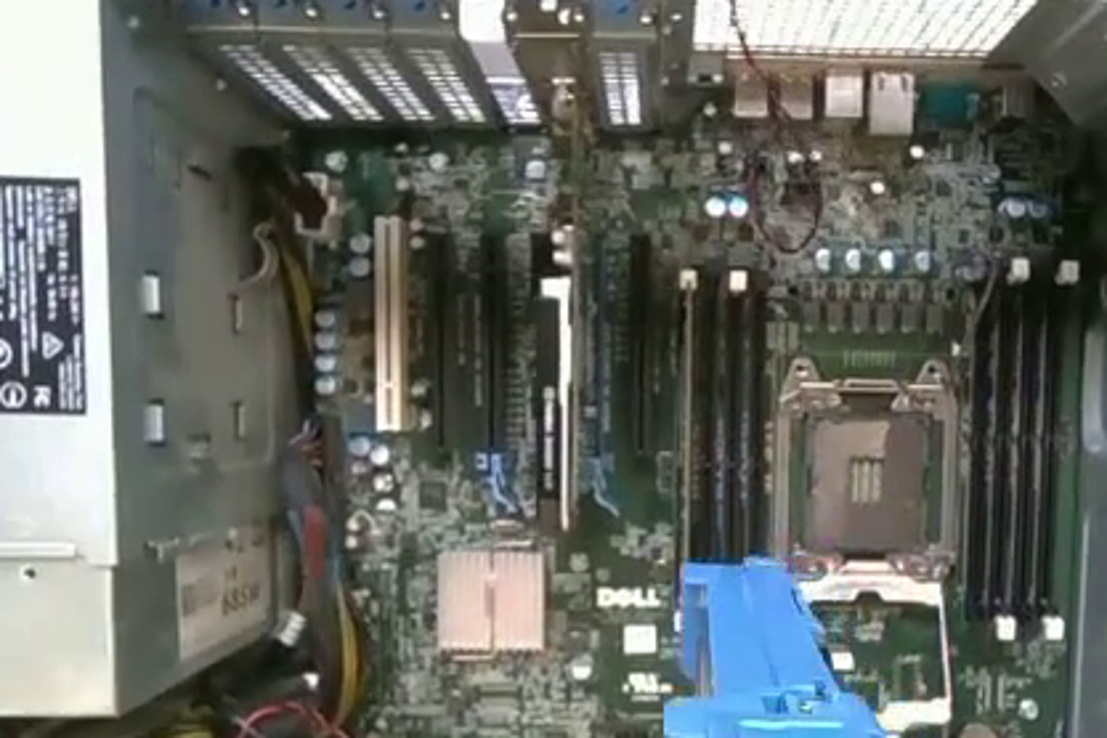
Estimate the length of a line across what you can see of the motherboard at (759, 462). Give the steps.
Actual size ≈ 30.7 cm
Opposite edges: (346, 480), (1075, 449)
Size in pixels = sqrt((1075 - 346)^2 + (480 - 449)^2) = 730 px
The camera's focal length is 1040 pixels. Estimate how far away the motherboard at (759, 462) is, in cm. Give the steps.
Depth = focal length * actual size / size in pixels = 1040 * 30.7 / 730 = 43.7 cm
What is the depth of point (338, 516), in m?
0.433
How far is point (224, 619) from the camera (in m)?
0.368
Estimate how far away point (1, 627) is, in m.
0.290
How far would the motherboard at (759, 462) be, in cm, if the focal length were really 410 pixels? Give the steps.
Depth = focal length * actual size / size in pixels = 410 * 30.7 / 730 = 17.2 cm
